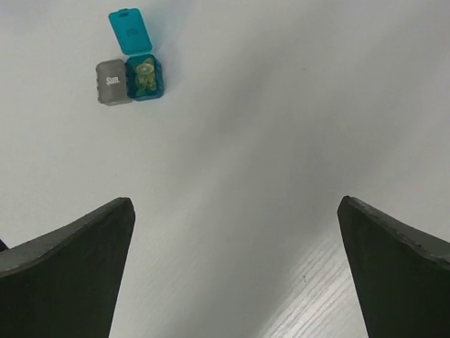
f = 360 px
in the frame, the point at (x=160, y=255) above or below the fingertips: below
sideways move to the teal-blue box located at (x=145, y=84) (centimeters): left: 8.2
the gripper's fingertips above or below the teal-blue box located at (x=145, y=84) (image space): below
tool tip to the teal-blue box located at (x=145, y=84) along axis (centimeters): 17.8
